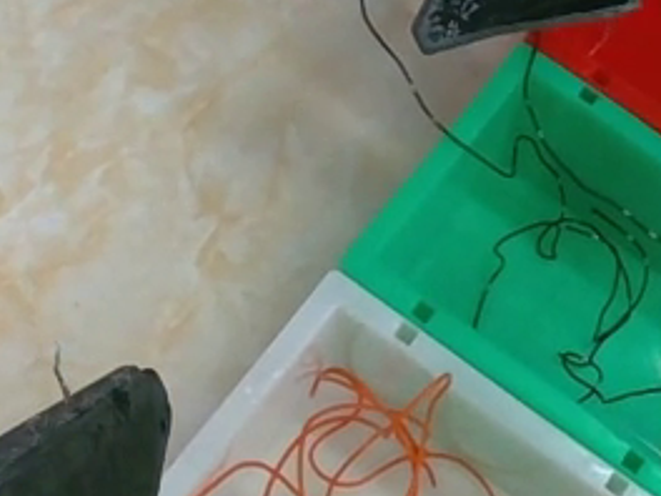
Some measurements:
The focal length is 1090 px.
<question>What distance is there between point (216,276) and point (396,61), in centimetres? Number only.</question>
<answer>13.3</answer>
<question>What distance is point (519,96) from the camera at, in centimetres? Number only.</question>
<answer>42.4</answer>
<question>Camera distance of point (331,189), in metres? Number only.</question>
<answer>0.484</answer>
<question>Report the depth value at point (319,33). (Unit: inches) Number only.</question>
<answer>20.2</answer>
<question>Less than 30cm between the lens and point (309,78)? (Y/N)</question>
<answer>N</answer>
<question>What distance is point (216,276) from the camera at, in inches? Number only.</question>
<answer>18.4</answer>
